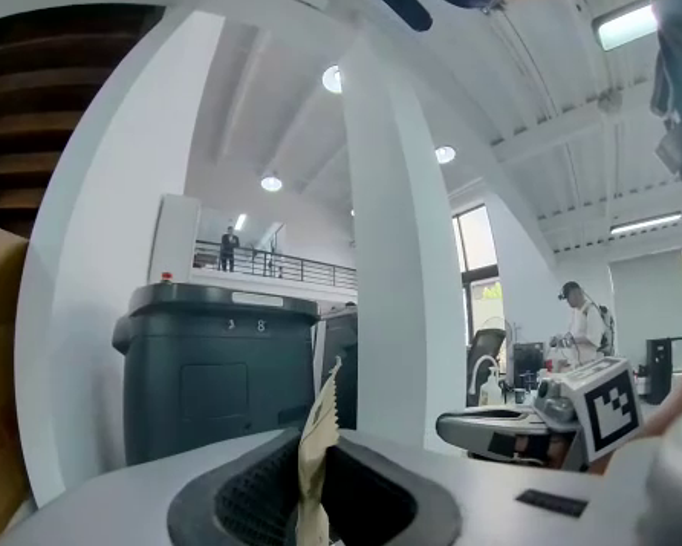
- What is the depth value of the point at (386, 326), in millimeters? Leave out the unit.
= 599
- Which is further off, the point at (474, 279) or the point at (398, 243)?
= point at (474, 279)
- From this vantage point, how far off is the point at (427, 187), in millimeters? Leave out the unit.
= 657
- Would you say the point at (132, 373) is behind the point at (503, 269), depth-wise, from the camera's view?
= no
- Range to the point at (204, 225), in millimeters? Leave out the unit.
= 5565
- Estimate, in the real 3D scene, the distance from the point at (474, 279) to the point at (398, 243). [millimeters] Leave out the unit.
= 5793
- Could you work out the distance between the point at (204, 225) and the point at (427, 187), in millimeters? Leave out the unit.
= 6345
